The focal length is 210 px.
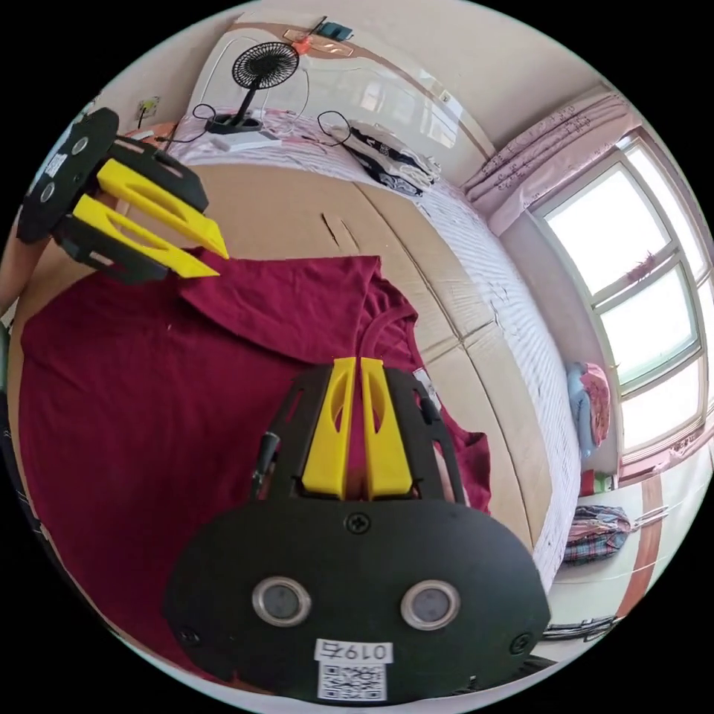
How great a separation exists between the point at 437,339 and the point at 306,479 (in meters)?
0.376

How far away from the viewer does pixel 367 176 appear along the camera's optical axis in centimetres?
60.2

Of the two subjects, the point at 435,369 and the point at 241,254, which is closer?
the point at 241,254

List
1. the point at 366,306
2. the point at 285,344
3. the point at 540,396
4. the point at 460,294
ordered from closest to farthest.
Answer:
1. the point at 285,344
2. the point at 366,306
3. the point at 460,294
4. the point at 540,396

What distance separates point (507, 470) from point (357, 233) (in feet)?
2.043

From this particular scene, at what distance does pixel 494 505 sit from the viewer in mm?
317

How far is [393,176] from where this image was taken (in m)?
0.624

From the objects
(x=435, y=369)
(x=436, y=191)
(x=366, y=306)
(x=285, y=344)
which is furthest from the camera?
(x=436, y=191)

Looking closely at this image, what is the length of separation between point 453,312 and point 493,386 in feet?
0.667

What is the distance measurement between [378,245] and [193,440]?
457 millimetres

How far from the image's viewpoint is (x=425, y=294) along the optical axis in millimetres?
421

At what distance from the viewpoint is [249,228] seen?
259 millimetres

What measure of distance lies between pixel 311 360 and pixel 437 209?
110.1 cm

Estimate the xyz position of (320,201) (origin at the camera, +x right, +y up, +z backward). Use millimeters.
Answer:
(-79, 353, -376)

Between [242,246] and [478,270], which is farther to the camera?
[478,270]

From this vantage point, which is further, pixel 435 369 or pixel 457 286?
pixel 457 286

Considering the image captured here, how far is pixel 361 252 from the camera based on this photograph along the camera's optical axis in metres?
0.369

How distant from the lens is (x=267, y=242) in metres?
0.267

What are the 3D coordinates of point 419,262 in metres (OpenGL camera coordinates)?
(0.151, 0.242, -0.464)

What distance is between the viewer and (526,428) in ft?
1.587

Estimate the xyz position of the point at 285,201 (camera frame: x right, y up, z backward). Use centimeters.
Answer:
(-13.9, 31.4, -32.3)

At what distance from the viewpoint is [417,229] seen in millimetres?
553

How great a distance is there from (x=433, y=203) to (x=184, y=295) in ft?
3.908
